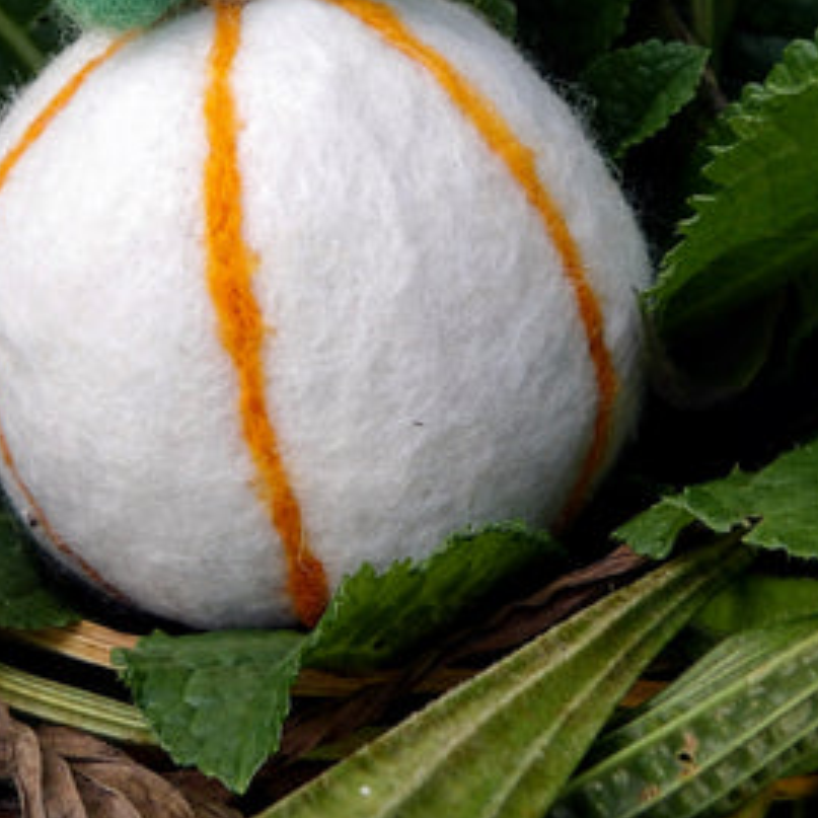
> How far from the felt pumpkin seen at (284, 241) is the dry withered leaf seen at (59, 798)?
approx 0.068 m
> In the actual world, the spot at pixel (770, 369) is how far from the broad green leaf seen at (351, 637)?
Roughly 0.073 m in a straight line.
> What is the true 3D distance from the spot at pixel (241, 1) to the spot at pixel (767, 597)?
Around 0.089 m.
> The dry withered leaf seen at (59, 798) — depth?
Depth: 0.318 m.
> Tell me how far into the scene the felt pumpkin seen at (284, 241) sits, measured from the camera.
About 0.303 m from the camera.
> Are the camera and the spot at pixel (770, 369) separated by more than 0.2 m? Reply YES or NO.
YES
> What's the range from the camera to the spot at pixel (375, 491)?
I'd estimate 0.309 m.
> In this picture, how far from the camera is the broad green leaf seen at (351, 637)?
It's about 0.307 m away.
